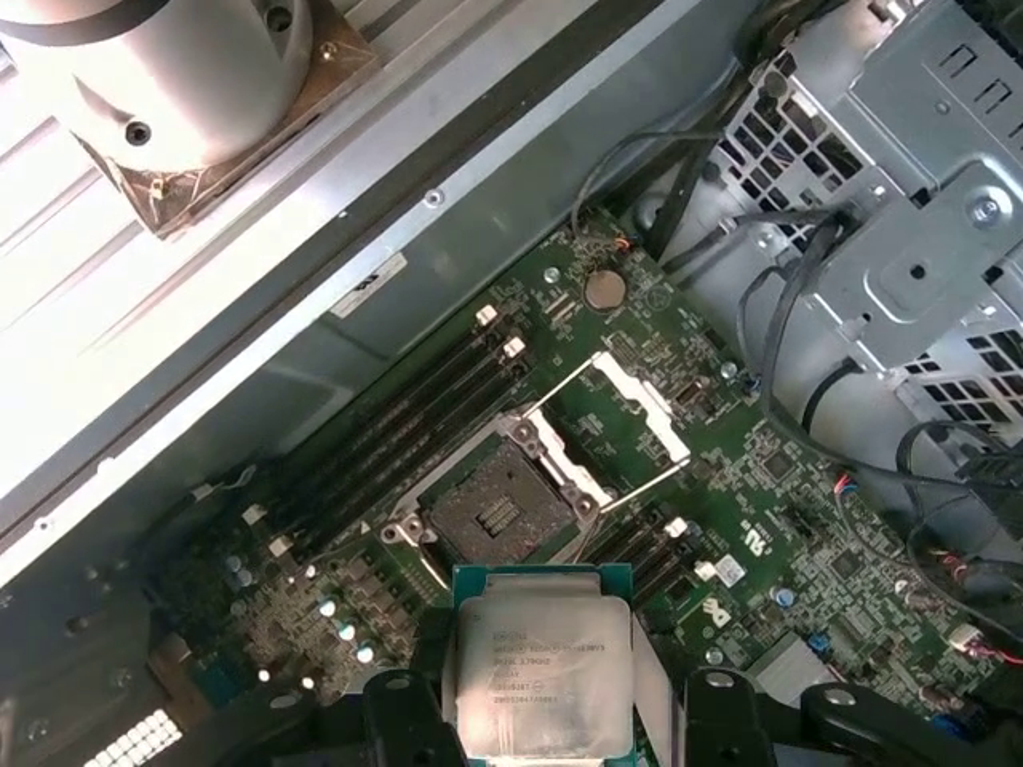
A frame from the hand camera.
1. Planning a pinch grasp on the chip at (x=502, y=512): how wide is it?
Approximately 0.056 m
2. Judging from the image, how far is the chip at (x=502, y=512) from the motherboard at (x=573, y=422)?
Approximately 0.056 m
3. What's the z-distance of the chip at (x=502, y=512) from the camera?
Approximately 0.312 m
